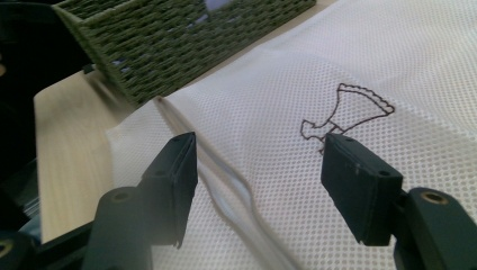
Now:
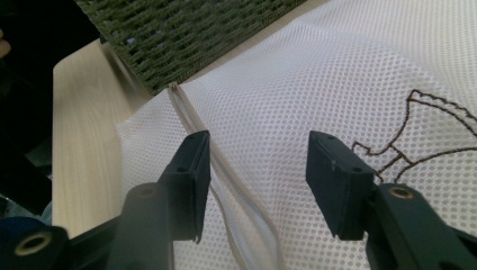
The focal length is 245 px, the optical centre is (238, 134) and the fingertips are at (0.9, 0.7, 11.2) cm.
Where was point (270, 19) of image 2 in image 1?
[236, 49]
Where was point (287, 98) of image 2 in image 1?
[253, 98]
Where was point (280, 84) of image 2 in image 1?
[248, 90]
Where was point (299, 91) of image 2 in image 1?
[262, 93]
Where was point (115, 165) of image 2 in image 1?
[105, 167]
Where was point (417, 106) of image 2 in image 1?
[344, 93]
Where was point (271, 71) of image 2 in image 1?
[240, 81]
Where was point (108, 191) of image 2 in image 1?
[99, 188]
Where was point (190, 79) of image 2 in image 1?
[173, 92]
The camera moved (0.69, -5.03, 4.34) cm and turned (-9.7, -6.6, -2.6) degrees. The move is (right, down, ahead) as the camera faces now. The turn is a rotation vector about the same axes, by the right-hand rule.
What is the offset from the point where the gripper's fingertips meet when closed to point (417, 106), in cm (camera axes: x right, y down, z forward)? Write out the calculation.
In image 1: (344, 93)
Lens distortion: small
Corrected for the turn = (344, 93) rotated by (9.7, 6.6, 2.6) degrees = (388, 51)
Disparity in y = 51 - 106 = -55 px
Pixels from centre = 51 - 134 = -83 px
Depth = (focal length × move down - pixels from centre × move ahead) / disparity = (245 × (-5.03) - (-83) × 4.34) / (-55) = (-1232.35 - (-360.22)) / (-55) = -872.13 / (-55) = 15.9 cm
Right of the camera ≈ 11.8 cm
Down from the camera ≈ -1.8 cm
From the fingertips = (right, down, depth) - fingertips = (11.8, -1.8, 15.9) - (0.9, 0.7, 11.2) = (10.9, -2.5, 4.7) cm
Would the fingertips close on that exact spot? no
